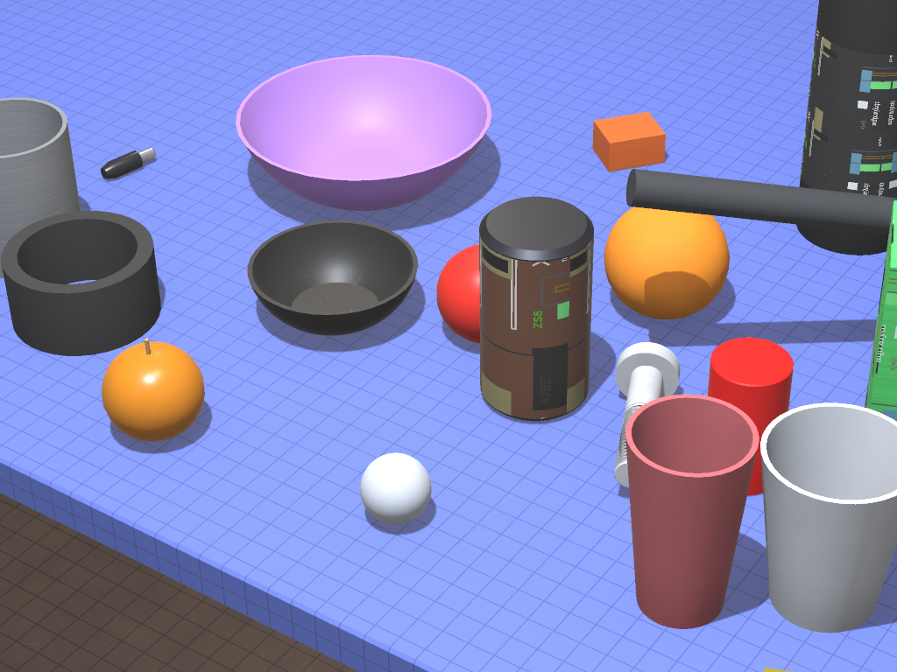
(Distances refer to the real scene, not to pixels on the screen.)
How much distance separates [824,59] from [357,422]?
15.00 inches

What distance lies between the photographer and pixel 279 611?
1044 millimetres

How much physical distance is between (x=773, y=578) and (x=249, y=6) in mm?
803

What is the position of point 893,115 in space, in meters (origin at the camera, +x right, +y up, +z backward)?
(0.285, 0.141, -1.235)

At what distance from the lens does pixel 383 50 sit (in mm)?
1549

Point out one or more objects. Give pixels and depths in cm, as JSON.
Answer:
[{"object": "bowl", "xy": [363, 129], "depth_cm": 142.5}, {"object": "ball", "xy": [395, 488], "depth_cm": 105.7}]

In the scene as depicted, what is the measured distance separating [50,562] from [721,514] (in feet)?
3.80

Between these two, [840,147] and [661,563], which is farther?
[840,147]

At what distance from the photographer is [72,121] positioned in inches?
57.59

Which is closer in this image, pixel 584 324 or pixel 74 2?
pixel 584 324

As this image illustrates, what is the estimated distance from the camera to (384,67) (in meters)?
1.43

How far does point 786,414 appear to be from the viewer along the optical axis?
999mm

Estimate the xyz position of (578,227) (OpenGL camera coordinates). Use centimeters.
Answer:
(7.4, 6.2, -110.5)

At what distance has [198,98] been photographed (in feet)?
4.88

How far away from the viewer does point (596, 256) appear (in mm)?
1300

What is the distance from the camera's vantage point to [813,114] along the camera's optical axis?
4.152ft

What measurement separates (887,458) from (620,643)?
0.17m

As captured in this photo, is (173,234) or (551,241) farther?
(173,234)
